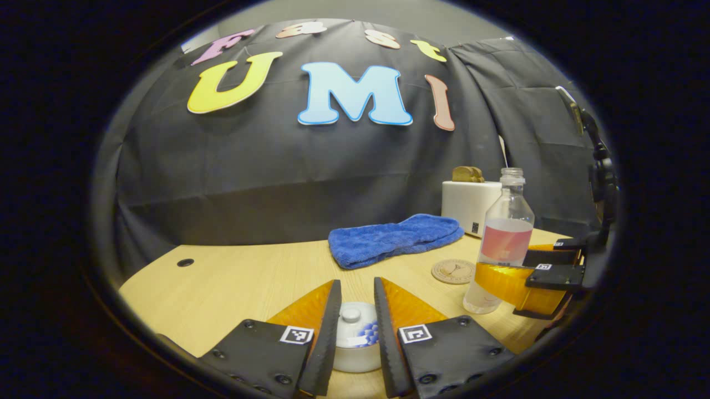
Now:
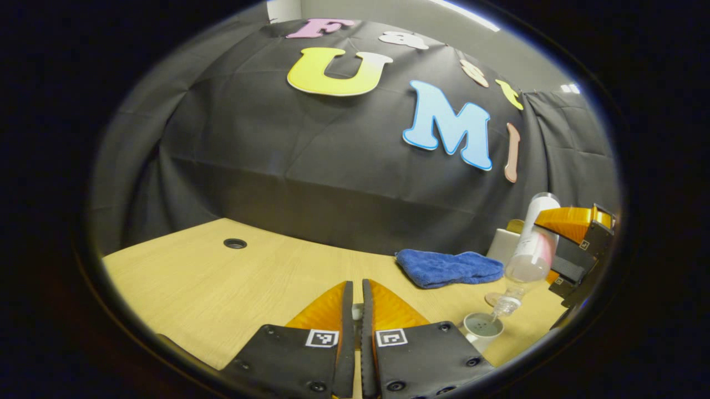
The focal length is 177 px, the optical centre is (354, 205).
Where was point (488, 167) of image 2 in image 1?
[408, 121]
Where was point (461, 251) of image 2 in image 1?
[407, 216]
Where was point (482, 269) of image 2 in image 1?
[428, 233]
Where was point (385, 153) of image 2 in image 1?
[284, 141]
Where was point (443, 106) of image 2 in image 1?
[340, 78]
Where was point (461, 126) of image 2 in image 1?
[364, 90]
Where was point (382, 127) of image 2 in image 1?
[278, 119]
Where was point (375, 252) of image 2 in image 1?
[311, 240]
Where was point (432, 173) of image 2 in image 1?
[342, 145]
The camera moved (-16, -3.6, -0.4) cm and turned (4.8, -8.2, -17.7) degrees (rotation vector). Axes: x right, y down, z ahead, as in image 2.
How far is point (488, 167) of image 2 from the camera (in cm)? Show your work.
Match in image 1: (408, 121)
Lens distortion: too large to triangulate
Depth ≈ 51.8 cm
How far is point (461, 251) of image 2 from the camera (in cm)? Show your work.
Match in image 1: (407, 216)
Lens distortion: too large to triangulate
Depth ≈ 55.3 cm
